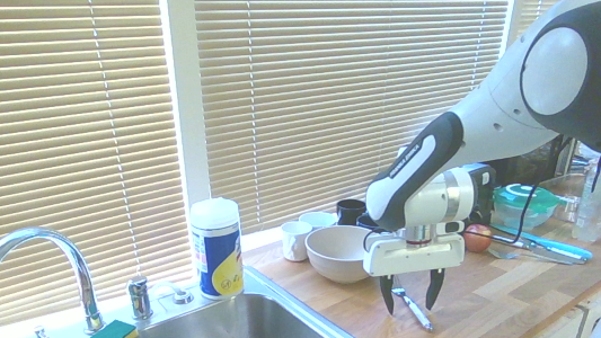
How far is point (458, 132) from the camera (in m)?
0.559
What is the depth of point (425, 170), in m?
0.611
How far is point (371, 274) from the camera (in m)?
0.874
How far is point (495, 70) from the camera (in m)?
0.507
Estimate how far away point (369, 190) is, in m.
0.744
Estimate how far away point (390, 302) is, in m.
0.907
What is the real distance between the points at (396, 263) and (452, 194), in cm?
20.4
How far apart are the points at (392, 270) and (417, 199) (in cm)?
21.2
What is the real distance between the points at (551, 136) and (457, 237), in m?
0.363
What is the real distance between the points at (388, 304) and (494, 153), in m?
0.433
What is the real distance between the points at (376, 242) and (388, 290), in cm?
11.3
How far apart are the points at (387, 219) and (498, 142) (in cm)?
21.4
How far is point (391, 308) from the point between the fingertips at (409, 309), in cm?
4.8
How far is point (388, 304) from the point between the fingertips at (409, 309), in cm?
5.6
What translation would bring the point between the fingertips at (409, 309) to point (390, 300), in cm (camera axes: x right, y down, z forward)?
-4.8, -2.3, -2.5
